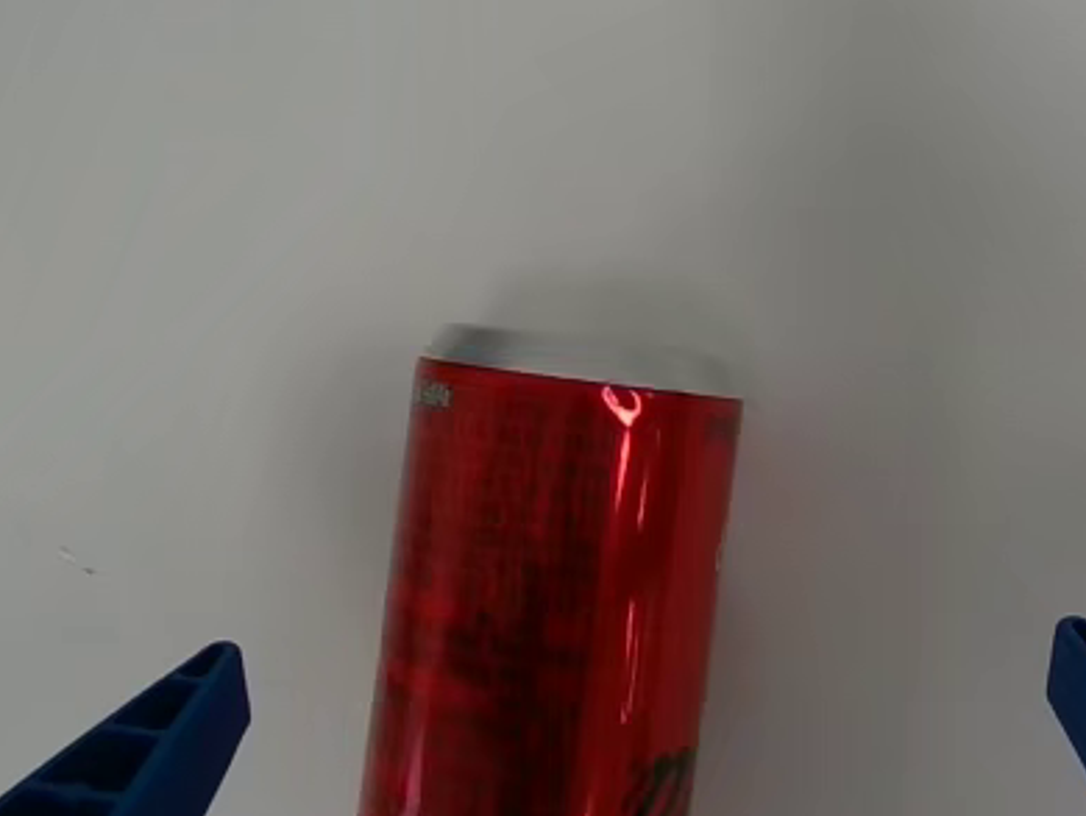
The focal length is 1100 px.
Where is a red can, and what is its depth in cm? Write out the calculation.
Pixel: (530, 756)
Endpoints: (377, 693), (697, 734)
Span in pixels = sqrt((697 - 377)**2 + (734 - 693)**2) = 323 px
Real span ~ 4.9 cm
Depth = focal length * real span / span in pixels = 1100 * 4.9 / 323 = 16.7 cm
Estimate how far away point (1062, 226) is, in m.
0.184
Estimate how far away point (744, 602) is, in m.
0.195
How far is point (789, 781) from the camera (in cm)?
19.1
